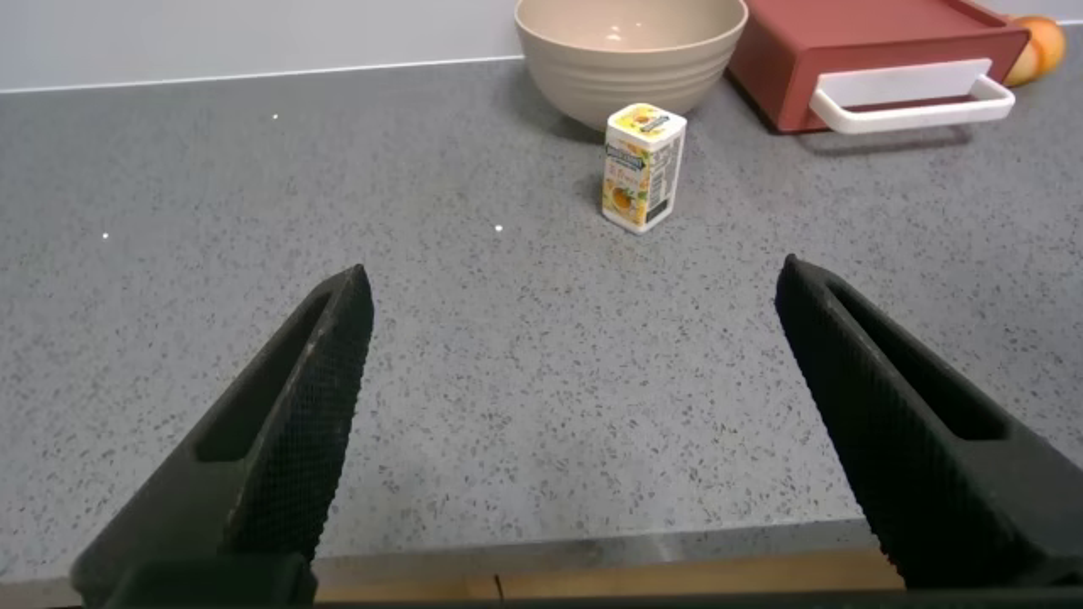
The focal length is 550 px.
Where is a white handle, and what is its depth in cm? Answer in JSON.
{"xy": [950, 78], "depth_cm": 46.2}
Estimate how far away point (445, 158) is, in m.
0.494
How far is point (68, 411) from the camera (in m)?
0.315
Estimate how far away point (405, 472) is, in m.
0.280
